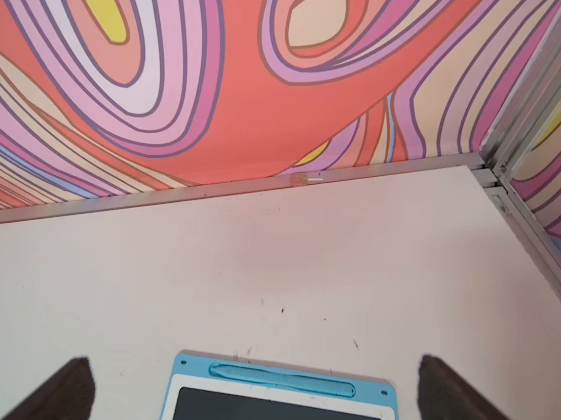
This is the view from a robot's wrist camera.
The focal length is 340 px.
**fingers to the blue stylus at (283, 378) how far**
227 mm.

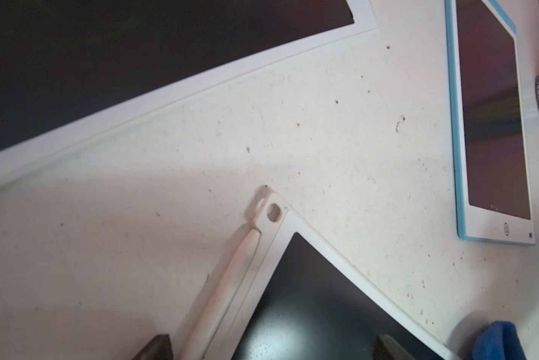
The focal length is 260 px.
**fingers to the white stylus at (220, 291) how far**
30 mm.

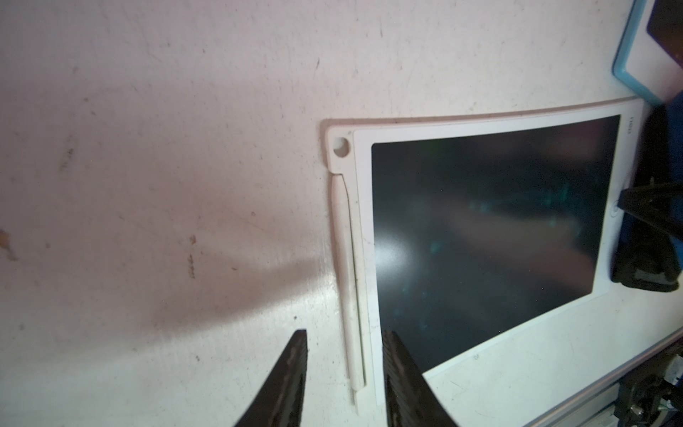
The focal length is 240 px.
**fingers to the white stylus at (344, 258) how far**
39 mm.

